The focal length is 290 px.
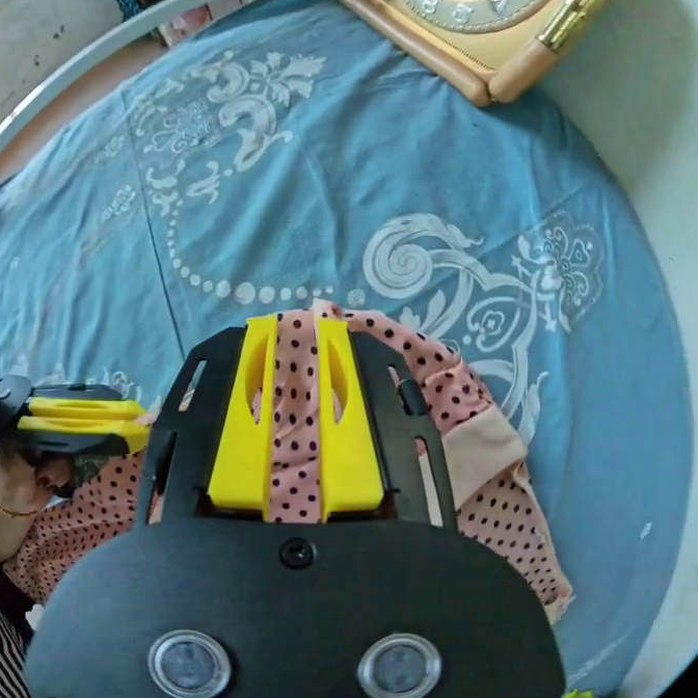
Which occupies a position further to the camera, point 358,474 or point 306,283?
point 306,283

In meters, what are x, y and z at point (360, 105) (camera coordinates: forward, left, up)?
(0.248, -0.024, 0.259)

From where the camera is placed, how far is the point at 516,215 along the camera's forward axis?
0.783 ft

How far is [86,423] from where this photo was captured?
0.532 feet

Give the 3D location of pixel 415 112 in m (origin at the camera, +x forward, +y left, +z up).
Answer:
(0.248, -0.083, 0.248)

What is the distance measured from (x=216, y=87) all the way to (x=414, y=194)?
29.8cm

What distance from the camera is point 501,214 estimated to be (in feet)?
0.786

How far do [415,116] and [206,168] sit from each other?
0.764 ft

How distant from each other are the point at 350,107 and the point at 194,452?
13.44 inches

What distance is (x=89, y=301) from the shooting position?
0.770 feet

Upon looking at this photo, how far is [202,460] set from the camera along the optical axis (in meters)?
0.063

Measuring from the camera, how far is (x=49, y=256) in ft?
0.774

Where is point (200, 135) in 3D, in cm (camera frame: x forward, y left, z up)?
(25.0, 16.2, 24.7)

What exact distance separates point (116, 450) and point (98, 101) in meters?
0.592

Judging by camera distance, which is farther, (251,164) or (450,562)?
(251,164)

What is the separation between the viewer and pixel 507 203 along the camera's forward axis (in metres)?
0.240

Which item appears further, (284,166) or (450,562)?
(284,166)

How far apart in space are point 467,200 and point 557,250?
0.099 metres

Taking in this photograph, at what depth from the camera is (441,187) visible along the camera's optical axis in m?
0.242

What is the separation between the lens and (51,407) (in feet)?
0.501

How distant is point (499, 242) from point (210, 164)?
300mm
